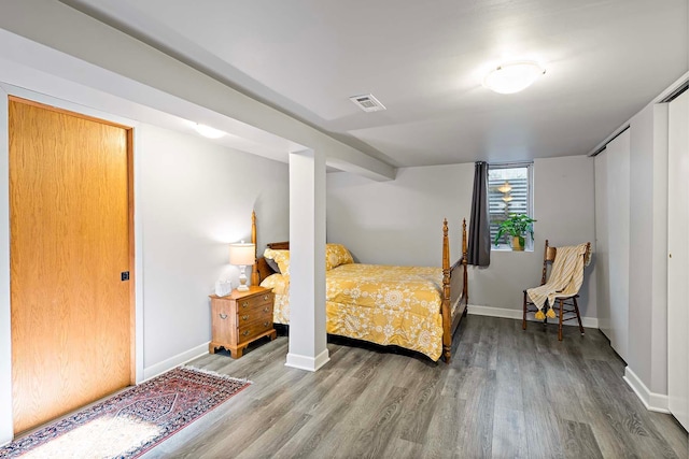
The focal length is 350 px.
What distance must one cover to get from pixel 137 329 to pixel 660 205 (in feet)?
13.7

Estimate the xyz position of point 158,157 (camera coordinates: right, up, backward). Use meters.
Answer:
(-1.71, 0.67, -3.20)

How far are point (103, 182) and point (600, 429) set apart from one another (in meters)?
4.04

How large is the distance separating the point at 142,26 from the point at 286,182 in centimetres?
350

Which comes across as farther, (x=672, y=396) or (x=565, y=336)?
(x=565, y=336)

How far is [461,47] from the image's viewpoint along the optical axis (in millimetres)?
1702

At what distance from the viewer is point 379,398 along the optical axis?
2.73 meters

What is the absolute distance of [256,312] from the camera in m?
3.82

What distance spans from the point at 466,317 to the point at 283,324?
262 cm

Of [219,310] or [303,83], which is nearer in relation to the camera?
[303,83]

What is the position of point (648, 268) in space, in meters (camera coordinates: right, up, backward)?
(2.25, -0.29, -2.57)

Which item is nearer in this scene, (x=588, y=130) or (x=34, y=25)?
(x=34, y=25)

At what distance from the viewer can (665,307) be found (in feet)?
8.02

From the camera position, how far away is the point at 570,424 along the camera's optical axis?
7.68ft

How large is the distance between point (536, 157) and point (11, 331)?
18.2 ft

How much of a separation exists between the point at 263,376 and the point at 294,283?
872 millimetres

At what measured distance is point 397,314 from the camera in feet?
11.6

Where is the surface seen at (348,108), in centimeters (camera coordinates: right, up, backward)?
(3, 91, -260)

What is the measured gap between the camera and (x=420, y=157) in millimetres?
4617

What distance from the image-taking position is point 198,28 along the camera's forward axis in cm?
153

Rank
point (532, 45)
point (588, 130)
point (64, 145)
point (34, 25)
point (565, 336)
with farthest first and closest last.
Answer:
point (565, 336) > point (588, 130) > point (64, 145) > point (532, 45) > point (34, 25)

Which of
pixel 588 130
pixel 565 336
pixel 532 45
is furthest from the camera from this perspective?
pixel 565 336

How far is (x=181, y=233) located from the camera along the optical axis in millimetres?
3420
